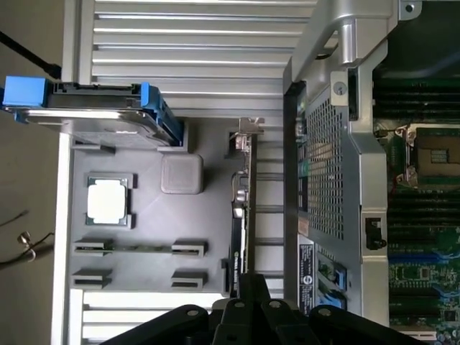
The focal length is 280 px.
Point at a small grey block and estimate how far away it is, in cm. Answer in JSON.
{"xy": [181, 175], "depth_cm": 19.9}
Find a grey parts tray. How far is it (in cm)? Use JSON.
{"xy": [144, 230], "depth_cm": 33.2}
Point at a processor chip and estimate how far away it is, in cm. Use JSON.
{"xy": [108, 202], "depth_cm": 32.0}
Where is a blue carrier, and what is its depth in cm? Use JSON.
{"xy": [87, 108], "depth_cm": 19.0}
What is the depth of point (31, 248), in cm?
46.8
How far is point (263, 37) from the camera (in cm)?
35.3
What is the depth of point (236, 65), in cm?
35.2
